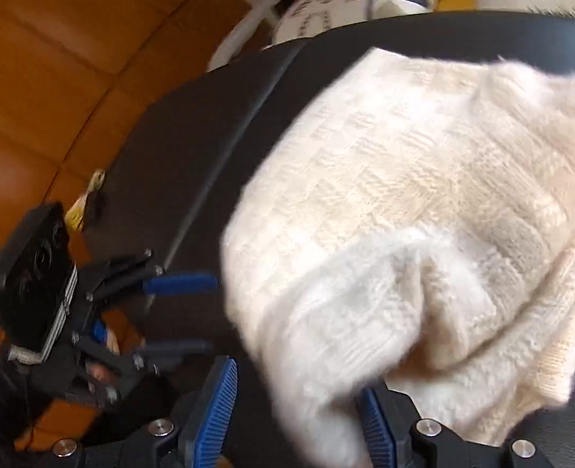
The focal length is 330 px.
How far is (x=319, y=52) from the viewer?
1.402 ft

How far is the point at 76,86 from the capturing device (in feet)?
3.19

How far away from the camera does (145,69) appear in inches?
44.99

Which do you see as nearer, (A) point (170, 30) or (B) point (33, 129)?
(B) point (33, 129)

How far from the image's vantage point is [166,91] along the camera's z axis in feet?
4.02

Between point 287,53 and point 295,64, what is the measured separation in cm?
6.1

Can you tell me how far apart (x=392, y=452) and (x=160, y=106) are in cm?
100.7

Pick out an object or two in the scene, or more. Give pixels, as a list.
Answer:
- sweater (436,178)

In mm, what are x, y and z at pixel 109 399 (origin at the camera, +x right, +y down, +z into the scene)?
(-112, 100, 168)

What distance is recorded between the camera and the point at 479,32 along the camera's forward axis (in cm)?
26.2

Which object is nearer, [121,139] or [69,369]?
[69,369]

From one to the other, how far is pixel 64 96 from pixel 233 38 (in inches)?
26.00

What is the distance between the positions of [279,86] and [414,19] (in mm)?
211

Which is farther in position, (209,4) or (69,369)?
(209,4)

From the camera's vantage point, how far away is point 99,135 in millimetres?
1081

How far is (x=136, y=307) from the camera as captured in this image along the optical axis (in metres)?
0.41

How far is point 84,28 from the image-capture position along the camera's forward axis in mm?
921

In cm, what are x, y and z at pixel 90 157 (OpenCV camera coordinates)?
(-73.4, -30.6, 107.4)
